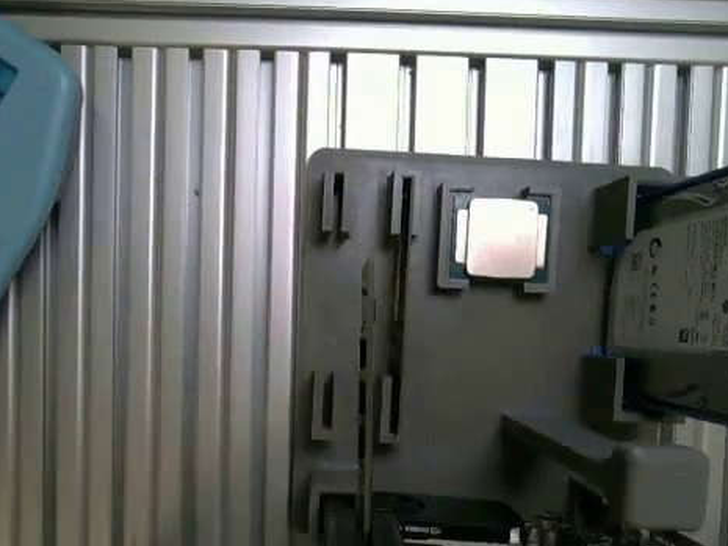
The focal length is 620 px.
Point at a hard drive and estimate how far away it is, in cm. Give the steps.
Position in the image: (695, 283)
Endpoints: (709, 176), (709, 418)
Size in pixels = 418 - 176 = 242 px
Actual size ~ 10.5 cm
Depth = focal length * actual size / size in pixels = 620 * 10.5 / 242 = 26.9 cm
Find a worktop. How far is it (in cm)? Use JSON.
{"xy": [202, 283], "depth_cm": 35.1}
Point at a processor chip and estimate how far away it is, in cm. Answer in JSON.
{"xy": [500, 240], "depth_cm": 33.0}
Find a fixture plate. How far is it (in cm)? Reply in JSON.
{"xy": [470, 379], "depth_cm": 34.7}
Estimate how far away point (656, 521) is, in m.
0.21
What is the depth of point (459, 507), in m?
0.30
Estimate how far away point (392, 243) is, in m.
0.34
